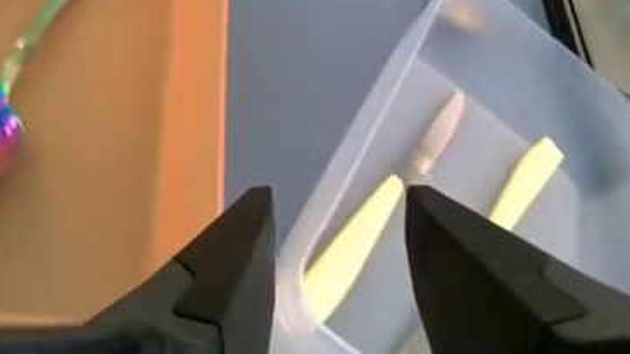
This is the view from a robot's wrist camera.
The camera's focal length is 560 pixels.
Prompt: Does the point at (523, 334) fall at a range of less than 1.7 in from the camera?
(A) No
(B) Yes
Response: A

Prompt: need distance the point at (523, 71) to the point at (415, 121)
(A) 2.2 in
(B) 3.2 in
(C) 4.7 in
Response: B

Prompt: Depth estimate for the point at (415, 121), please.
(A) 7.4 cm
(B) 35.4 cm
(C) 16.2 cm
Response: B

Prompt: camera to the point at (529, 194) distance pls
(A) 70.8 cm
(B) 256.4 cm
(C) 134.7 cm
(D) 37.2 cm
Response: D

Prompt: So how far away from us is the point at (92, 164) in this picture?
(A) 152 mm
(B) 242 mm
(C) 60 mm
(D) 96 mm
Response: B

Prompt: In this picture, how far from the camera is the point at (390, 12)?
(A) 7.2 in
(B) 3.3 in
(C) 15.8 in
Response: C

